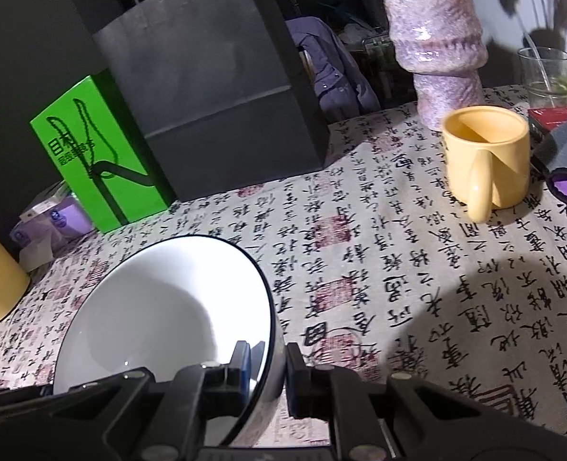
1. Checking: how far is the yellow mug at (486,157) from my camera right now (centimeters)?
28
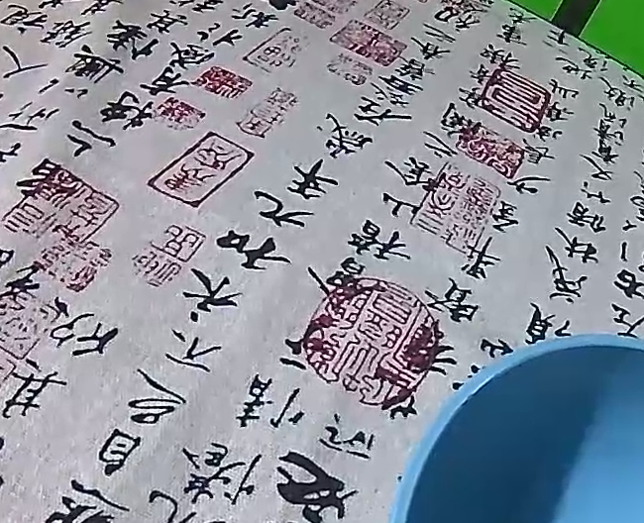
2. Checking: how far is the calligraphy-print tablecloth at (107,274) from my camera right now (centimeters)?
25
